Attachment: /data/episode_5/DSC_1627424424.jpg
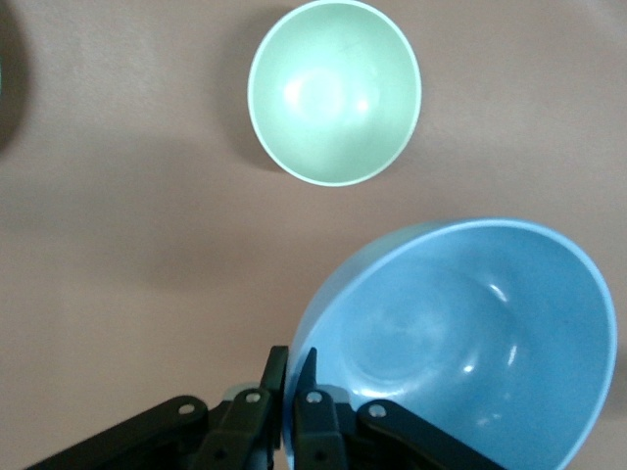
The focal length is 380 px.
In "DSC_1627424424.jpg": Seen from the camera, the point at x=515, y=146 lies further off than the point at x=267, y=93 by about 84 mm.
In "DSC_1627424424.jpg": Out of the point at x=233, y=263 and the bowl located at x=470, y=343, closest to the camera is the bowl located at x=470, y=343.
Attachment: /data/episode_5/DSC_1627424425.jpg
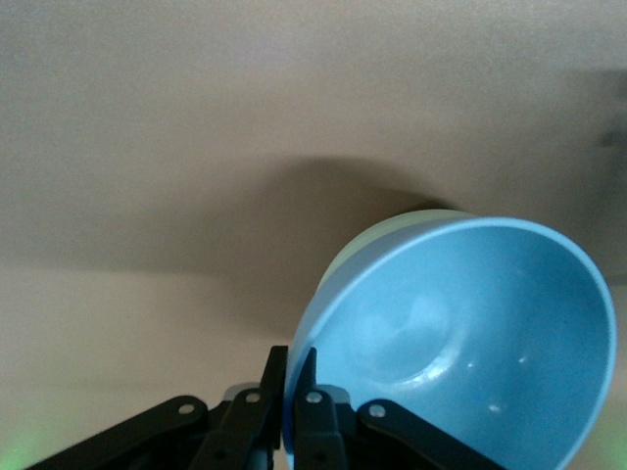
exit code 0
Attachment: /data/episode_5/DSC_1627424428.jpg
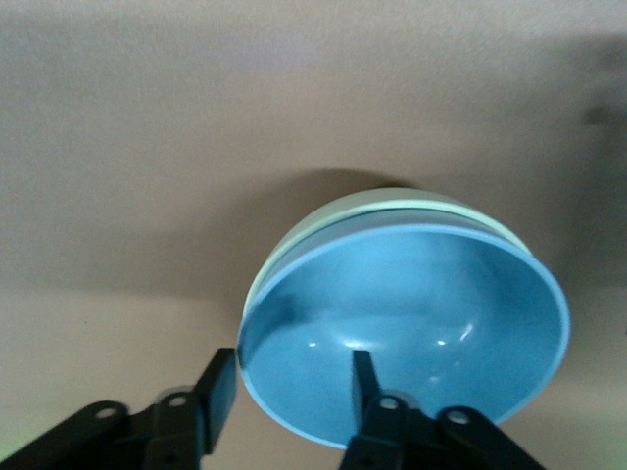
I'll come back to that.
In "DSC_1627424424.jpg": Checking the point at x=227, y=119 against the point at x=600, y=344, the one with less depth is the point at x=600, y=344.
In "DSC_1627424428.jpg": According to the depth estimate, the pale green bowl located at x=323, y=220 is 145 mm from the camera.
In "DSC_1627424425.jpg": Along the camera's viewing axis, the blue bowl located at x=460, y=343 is 194 mm out.
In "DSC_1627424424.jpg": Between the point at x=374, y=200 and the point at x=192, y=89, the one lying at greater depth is the point at x=374, y=200.
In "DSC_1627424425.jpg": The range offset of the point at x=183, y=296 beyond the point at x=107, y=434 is 145 mm.
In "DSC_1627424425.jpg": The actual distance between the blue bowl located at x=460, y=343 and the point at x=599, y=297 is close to 68 mm.
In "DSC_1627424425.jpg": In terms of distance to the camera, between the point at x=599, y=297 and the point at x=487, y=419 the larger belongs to the point at x=487, y=419.
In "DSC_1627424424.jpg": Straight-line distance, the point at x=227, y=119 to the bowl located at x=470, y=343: 259 mm.
